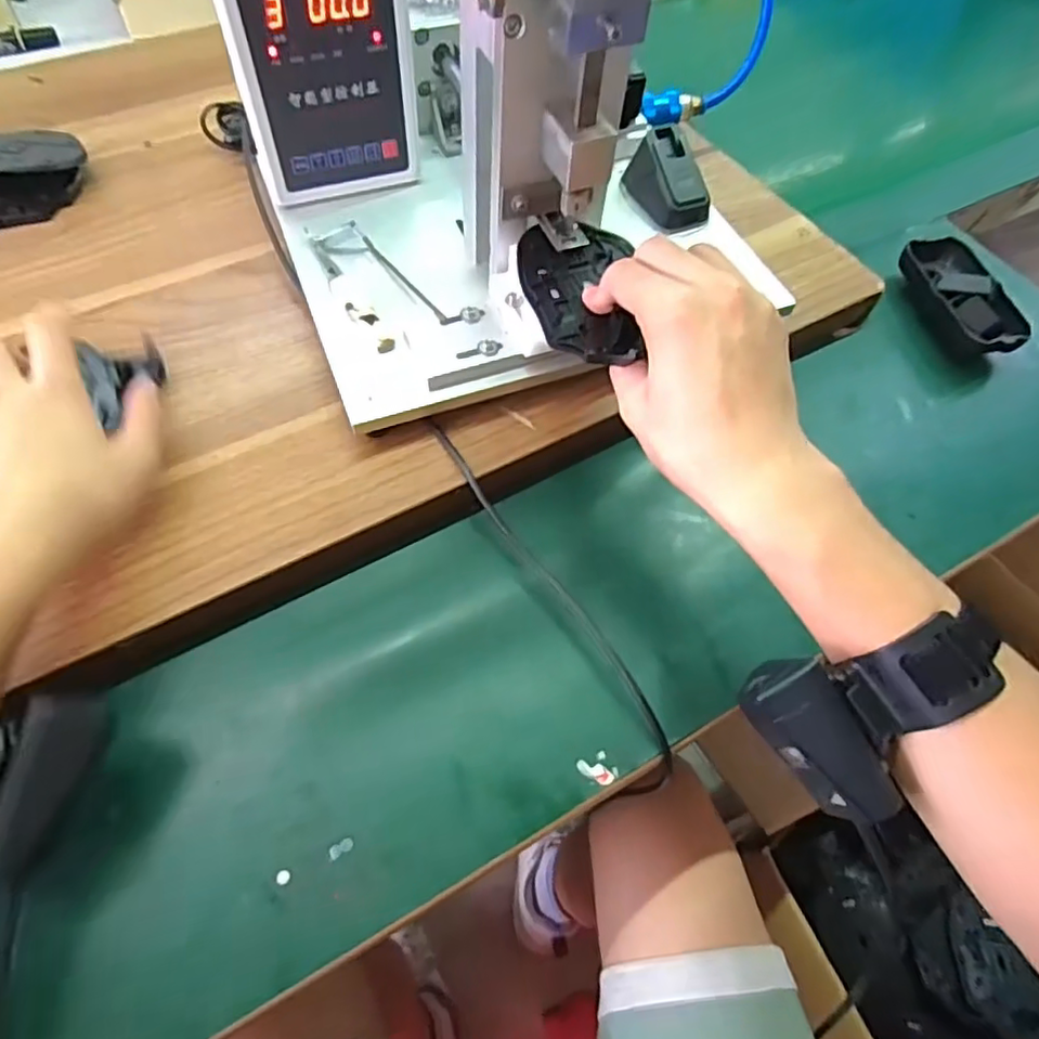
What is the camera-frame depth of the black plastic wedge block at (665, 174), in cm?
45.7
